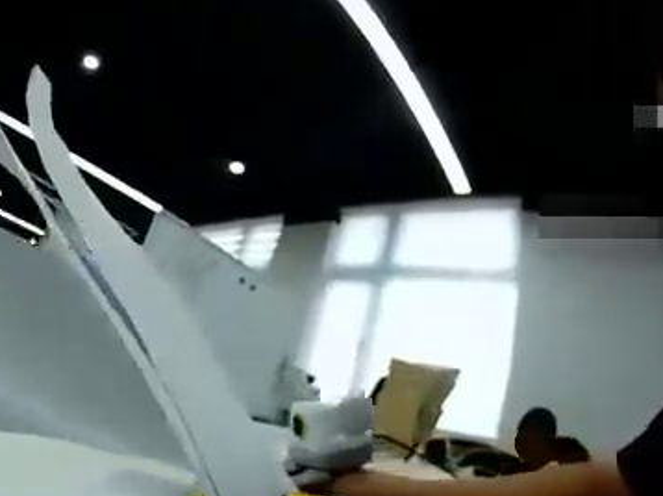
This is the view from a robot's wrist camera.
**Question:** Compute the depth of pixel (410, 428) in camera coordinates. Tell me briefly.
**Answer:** From the viewpoint of this photo, pixel (410, 428) is 1.64m away.

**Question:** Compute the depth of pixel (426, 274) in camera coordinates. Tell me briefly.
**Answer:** From the viewpoint of this photo, pixel (426, 274) is 3.03m away.

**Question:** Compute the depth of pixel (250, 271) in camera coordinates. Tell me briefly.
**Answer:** From the viewpoint of this photo, pixel (250, 271) is 1.63m away.

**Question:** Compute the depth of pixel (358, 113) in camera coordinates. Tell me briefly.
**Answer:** From the viewpoint of this photo, pixel (358, 113) is 2.95m away.

